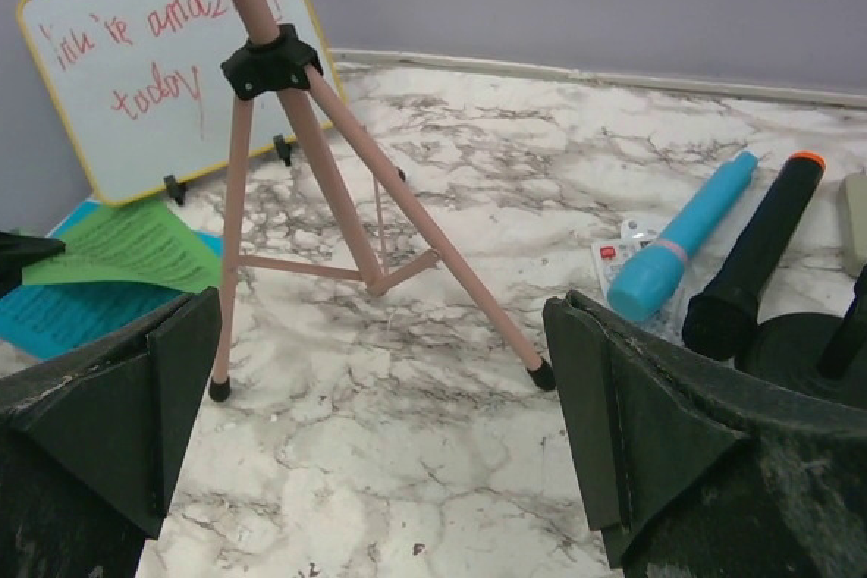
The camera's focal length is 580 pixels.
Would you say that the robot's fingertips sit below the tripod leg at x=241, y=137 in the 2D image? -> Yes
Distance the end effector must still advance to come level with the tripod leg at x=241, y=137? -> Roughly 20.7cm
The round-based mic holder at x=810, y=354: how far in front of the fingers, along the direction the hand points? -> Roughly 11.7cm
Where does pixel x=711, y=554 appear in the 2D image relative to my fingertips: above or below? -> Below
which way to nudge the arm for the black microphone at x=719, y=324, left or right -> Right
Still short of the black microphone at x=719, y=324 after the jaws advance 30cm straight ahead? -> No
